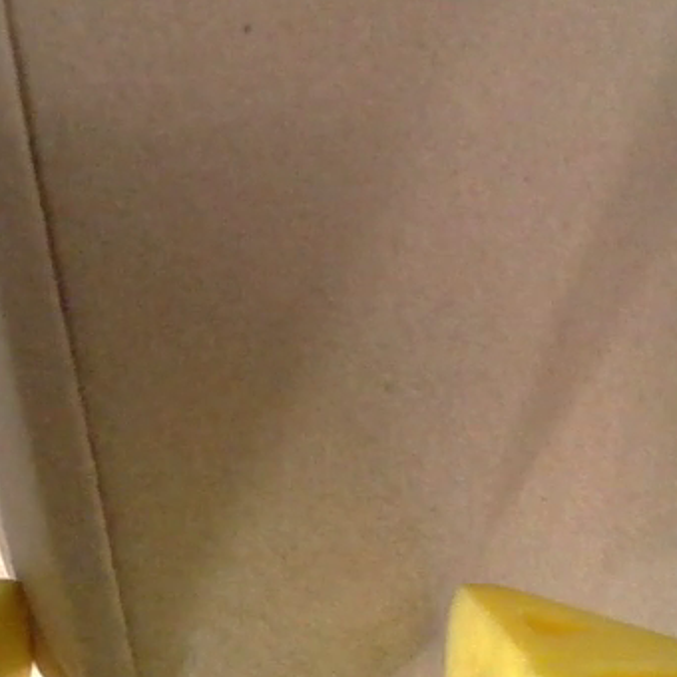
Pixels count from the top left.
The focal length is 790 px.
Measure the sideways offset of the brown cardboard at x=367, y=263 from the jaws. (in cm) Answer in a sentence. Centering the tool tip on the brown cardboard at x=367, y=263 calls for a sideways translation of 1.3 centimetres to the right.
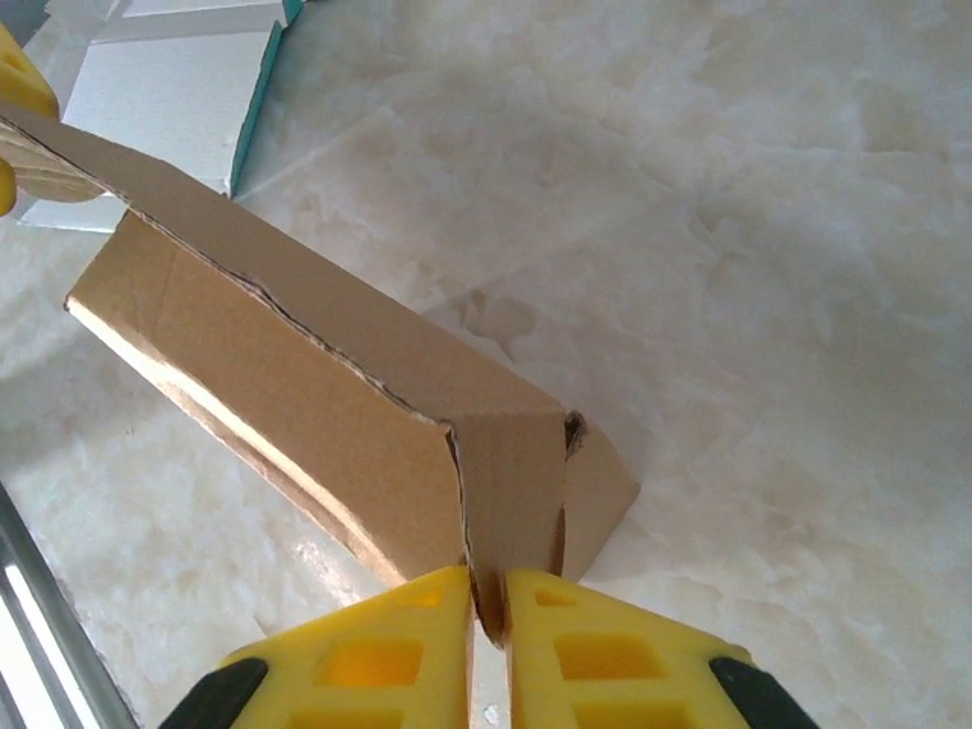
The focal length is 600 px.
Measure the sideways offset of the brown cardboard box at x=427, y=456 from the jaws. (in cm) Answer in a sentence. Centering the tool tip on the brown cardboard box at x=427, y=456 calls for a sideways translation of 1.3 centimetres to the left.
